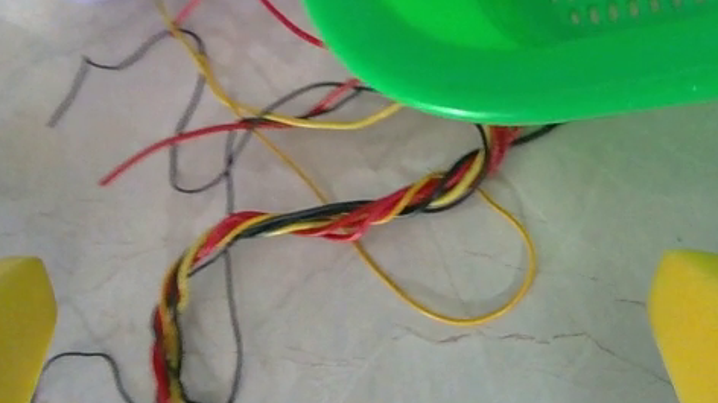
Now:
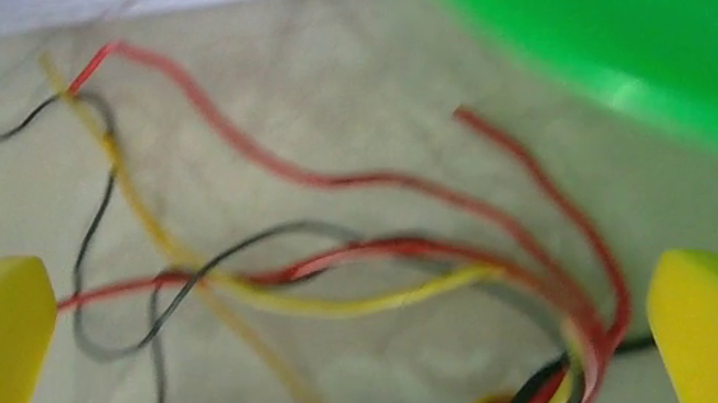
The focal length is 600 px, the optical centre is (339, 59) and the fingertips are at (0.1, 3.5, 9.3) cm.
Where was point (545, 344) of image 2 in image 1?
[472, 143]
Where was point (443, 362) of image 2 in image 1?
[414, 165]
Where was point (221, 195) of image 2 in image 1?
[276, 85]
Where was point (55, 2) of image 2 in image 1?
out of view
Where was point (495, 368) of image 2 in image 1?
[443, 161]
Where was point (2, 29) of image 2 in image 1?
out of view
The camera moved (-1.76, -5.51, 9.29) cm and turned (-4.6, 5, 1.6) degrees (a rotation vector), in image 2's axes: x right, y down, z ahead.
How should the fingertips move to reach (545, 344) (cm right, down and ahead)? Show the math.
In image 1: (472, 143)
Lens distortion: small
Without the rotation = (472, 143) rotated by (4.6, -5, -1.6) degrees = (419, 90)
Parallax in y = 90 - 344 = -254 px
Pixels from centre = 90 - 59 = 31 px
Depth = (focal length * move down - pixels from centre * move ahead) / parallax = (600 * (-5.51) - 31 * 9.29) / (-254) = (-3306 - 287.99) / (-254) = -3593.99 / (-254) = 14.1 cm
Right of the camera = (x - centre x) * depth / focal length = (545 - 339) * 14.1 / 600 = 4.8 cm
Down from the camera = (y - centre y) * depth / focal length = (344 - 59) * 14.1 / 600 = 6.7 cm
Offset = (right, down, depth) - fingertips = (4.8, 6.7, 14.1) - (0.1, 3.5, 9.3) = (4.7, 3.2, 4.8) cm
Between the fingers? no
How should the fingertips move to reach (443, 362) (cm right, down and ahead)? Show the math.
In image 1: (414, 165)
Lens distortion: small
Without the rotation = (414, 165) rotated by (4.6, -5, -1.6) degrees = (363, 114)
Parallax in y = 114 - 362 = -248 px
Pixels from centre = 114 - 59 = 55 px
Depth = (focal length * move down - pixels from centre * move ahead) / parallax = (600 * (-5.51) - 55 * 9.29) / (-248) = (-3306 - 510.95) / (-248) = -3816.95 / (-248) = 15.4 cm
Right of the camera = (x - centre x) * depth / focal length = (443 - 339) * 15.4 / 600 = 2.7 cm
Down from the camera = (y - centre y) * depth / focal length = (362 - 59) * 15.4 / 600 = 7.8 cm
Offset = (right, down, depth) - fingertips = (2.7, 7.8, 15.4) - (0.1, 3.5, 9.3) = (2.6, 4.3, 6.1) cm
Between the fingers? no
